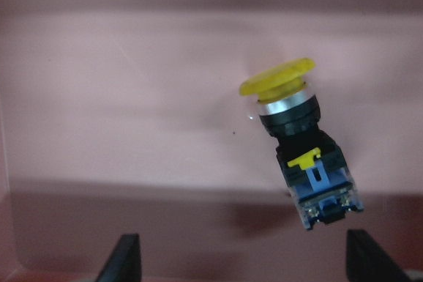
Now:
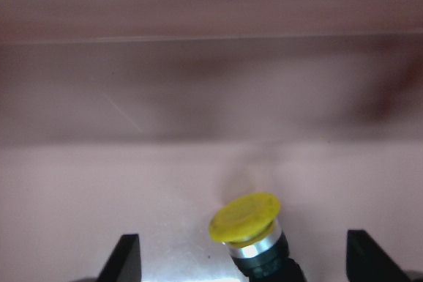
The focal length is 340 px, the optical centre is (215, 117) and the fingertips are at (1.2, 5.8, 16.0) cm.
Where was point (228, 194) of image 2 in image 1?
[258, 66]
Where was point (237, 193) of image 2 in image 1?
[267, 66]
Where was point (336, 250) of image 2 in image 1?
[369, 126]
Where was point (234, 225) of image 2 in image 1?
[269, 77]
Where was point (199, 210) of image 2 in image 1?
[226, 83]
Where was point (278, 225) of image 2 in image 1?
[311, 86]
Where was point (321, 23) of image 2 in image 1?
out of view
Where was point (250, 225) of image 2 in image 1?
[286, 73]
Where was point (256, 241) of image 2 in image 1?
[290, 95]
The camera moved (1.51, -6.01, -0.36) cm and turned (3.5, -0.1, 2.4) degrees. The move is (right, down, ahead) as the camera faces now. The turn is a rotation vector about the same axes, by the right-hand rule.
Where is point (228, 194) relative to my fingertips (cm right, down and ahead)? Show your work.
Same point in image 1: (258, 66)
Lens distortion: small
Without the rotation = (258, 66) rotated by (-3.5, 0.1, -2.4) degrees = (257, 85)
Parallax in y = 85 − 194 = -109 px
Pixels from centre = 85 − 117 = -32 px
Depth = (focal length × move down − pixels from centre × move ahead) ÷ parallax = (340 × (-6.01) − (-32) × (-0.36)) ÷ (-109) = (-2043.4 − 11.52) ÷ (-109) = -2054.92 ÷ (-109) = 18.9 cm
Right of the camera = (x − centre x) × depth ÷ focal length = (228 − 215) × 18.9 ÷ 340 = 0.7 cm
Down from the camera = (y − centre y) × depth ÷ focal length = (194 − 117) × 18.9 ÷ 340 = 4.3 cm
From the fingertips = (right, down, depth) − fingertips = (0.7, 4.3, 18.9) − (1.2, 5.8, 16.0) = (-0.5, -1.5, 2.9) cm
Between the fingers? no
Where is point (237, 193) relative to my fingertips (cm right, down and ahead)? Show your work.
Same point in image 1: (267, 66)
Lens distortion: small
Without the rotation = (267, 66) rotated by (-3.5, 0.1, -2.4) degrees = (265, 85)
Parallax in y = 85 − 193 = -108 px
Pixels from centre = 85 − 117 = -32 px
Depth = (focal length × move down − pixels from centre × move ahead) ÷ parallax = (340 × (-6.01) − (-32) × (-0.36)) ÷ (-108) = (-2043.4 − 11.52) ÷ (-108) = -2054.92 ÷ (-108) = 19.0 cm
Right of the camera = (x − centre x) × depth ÷ focal length = (237 − 215) × 19.0 ÷ 340 = 1.2 cm
Down from the camera = (y − centre y) × depth ÷ focal length = (193 − 117) × 19.0 ÷ 340 = 4.2 cm
From the fingertips = (right, down, depth) − fingertips = (1.2, 4.2, 19.0) − (1.2, 5.8, 16.0) = (0.0, -1.6, 3.0) cm
Between the fingers? no
